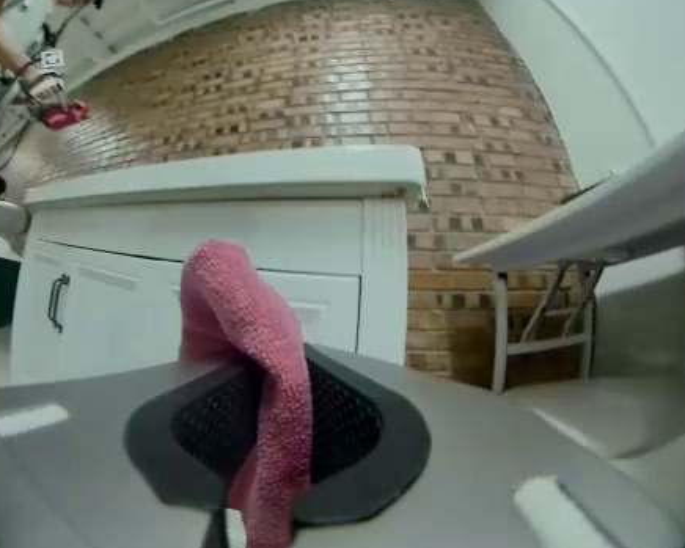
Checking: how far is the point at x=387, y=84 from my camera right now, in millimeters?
roughly 826 millimeters
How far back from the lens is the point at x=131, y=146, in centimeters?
roughly 86 centimeters
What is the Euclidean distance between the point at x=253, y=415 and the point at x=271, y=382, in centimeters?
roughly 2 centimeters
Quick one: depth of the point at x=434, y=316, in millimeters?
roughly 717 millimeters
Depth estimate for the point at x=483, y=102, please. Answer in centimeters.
roughly 80 centimeters
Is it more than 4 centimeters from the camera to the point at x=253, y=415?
yes
